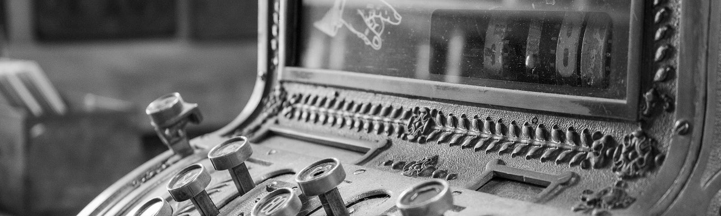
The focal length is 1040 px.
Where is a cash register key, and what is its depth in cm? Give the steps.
Location: (173, 121)
Edge pixels: (164, 95), (185, 155)
Apparent size = √((185 - 164)² + (155 - 95)²) = 64 px
Actual size ≈ 4.0 cm
Distance = focal length × actual size / apparent size = 1040 × 4.0 / 64 = 65.0 cm
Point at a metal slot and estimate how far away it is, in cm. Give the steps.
Location: (325, 140)
Edge pixels: (259, 133), (383, 146)
Apparent size = √((383 - 259)² + (146 - 133)²) = 125 px
Actual size ≈ 7.4 cm
Distance = focal length × actual size / apparent size = 1040 × 7.4 / 125 = 61.6 cm
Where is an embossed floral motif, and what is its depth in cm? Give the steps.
Location: (421, 168)
Edge pixels: (381, 164), (457, 174)
Apparent size = √((457 - 381)² + (174 - 164)²) = 77 px
Actual size ≈ 4.1 cm
Distance = focal length × actual size / apparent size = 1040 × 4.1 / 77 = 55.4 cm
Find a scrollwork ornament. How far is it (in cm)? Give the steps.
Location: (636, 155)
Edge pixels: (616, 173), (654, 140)
Apparent size = √((654 - 616)² + (173 - 140)²) = 50 px
Actual size ≈ 2.3 cm
Distance = focal length × actual size / apparent size = 1040 × 2.3 / 50 = 47.8 cm
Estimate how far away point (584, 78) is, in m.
0.513
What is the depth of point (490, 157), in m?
0.536
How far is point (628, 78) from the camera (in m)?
0.485
